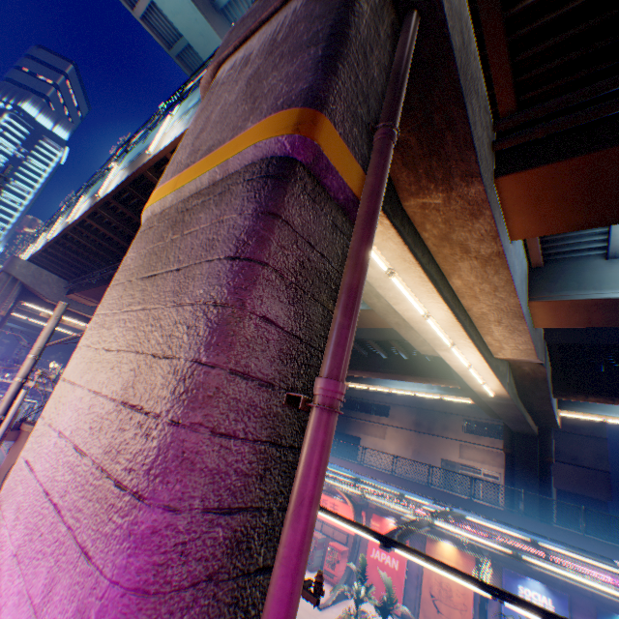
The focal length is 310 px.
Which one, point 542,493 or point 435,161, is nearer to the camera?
point 435,161

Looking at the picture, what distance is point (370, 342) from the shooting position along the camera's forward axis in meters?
22.5

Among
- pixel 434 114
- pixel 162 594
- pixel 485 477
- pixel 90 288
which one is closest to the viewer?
pixel 162 594

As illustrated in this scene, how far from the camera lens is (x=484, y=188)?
528 cm

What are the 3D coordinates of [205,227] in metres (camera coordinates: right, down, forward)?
(-0.94, -0.74, 2.79)

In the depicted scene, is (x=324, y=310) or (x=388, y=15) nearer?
(x=324, y=310)

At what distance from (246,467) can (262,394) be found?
479mm

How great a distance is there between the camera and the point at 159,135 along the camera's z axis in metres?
10.3

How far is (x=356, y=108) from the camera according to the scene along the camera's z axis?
312 cm

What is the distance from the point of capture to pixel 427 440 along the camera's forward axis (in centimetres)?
3969

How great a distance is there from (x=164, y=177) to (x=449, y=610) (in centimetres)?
2352

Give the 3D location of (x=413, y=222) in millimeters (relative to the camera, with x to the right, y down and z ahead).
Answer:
(2170, -1807, 6461)

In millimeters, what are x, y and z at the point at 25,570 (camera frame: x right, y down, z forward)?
(-1938, 1780, 2113)

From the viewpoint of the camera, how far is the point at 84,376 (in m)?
3.04

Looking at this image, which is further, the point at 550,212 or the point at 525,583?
the point at 525,583

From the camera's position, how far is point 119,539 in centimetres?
169

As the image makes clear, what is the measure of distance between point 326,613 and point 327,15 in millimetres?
23095

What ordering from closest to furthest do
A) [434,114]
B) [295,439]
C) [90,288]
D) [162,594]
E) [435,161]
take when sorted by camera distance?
1. [162,594]
2. [295,439]
3. [434,114]
4. [435,161]
5. [90,288]

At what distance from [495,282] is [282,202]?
23.5ft

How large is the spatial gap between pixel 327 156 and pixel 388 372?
2263 cm

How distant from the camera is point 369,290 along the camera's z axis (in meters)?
9.80

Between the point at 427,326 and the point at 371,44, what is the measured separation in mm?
7755

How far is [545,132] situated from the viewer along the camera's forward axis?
5445 mm
